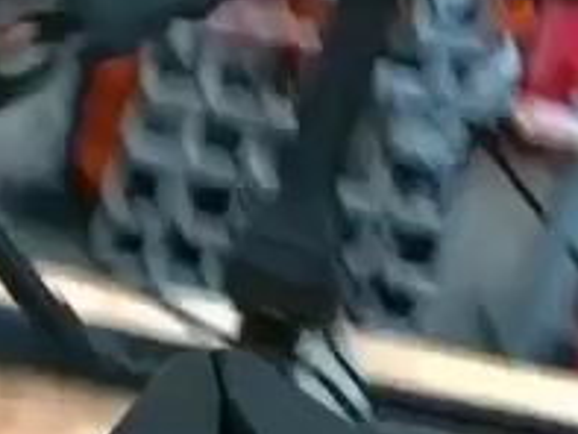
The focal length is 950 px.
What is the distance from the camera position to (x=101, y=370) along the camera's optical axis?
2.394ft

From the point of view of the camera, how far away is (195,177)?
2.396 meters

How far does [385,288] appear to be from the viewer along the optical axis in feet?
8.465

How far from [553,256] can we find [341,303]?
2.495 metres

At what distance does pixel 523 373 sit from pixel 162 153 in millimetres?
1568

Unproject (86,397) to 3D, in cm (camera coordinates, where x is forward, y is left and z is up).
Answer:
(71.9, 15.4, -13.8)

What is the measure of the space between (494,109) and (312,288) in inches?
68.45

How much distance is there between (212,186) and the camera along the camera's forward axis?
7.871 ft

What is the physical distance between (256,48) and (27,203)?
923mm

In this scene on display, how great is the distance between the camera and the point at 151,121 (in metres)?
2.371

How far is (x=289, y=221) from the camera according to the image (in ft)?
2.222

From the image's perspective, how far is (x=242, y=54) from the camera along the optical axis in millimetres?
2314

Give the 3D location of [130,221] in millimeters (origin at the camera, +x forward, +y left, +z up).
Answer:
(2432, 407, -12)

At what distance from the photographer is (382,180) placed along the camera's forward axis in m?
2.459

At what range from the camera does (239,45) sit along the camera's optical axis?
7.572ft

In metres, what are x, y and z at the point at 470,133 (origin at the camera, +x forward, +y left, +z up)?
(2.365, -0.410, 0.193)
